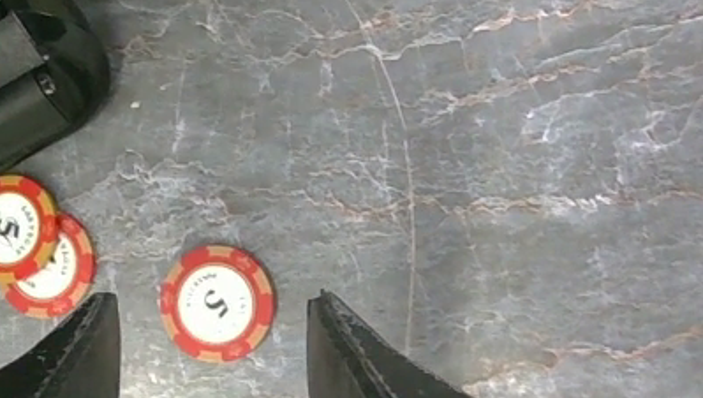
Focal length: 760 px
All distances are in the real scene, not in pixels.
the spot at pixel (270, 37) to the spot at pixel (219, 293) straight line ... 9.0 centimetres.
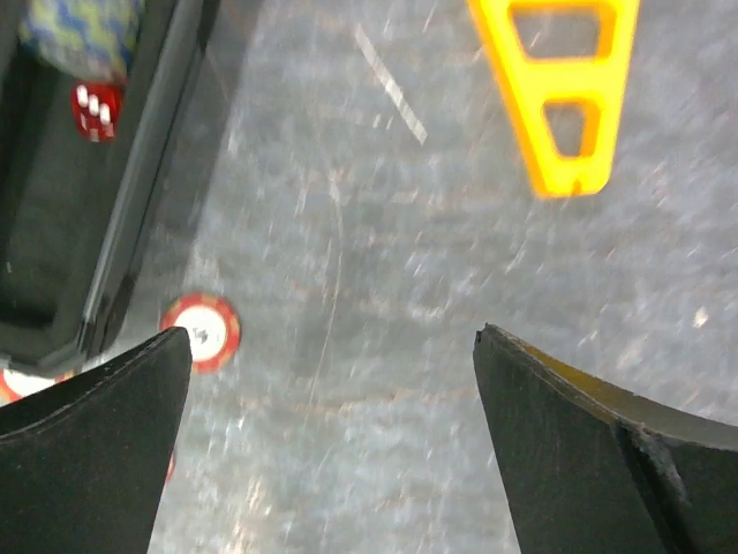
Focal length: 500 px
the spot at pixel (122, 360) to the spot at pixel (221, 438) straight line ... 16.1 centimetres.
